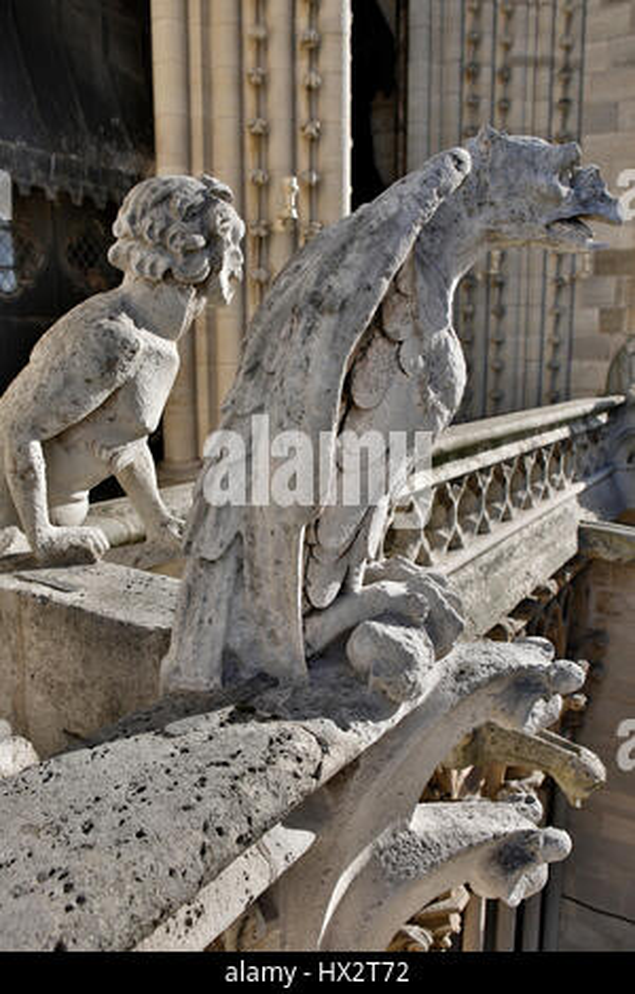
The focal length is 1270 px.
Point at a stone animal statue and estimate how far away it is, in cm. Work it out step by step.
Position in the image: (363, 383)
Opposite edges: (244, 675), (490, 130)
Apparent size = √((490 - 244)² + (675 - 130)²) = 598 px
Actual size ≈ 125.0 cm
Depth = focal length × actual size / apparent size = 1270 × 125.0 / 598 = 265.5 cm
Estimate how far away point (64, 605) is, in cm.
317.0
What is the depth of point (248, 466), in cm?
260.3
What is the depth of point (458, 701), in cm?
280.8
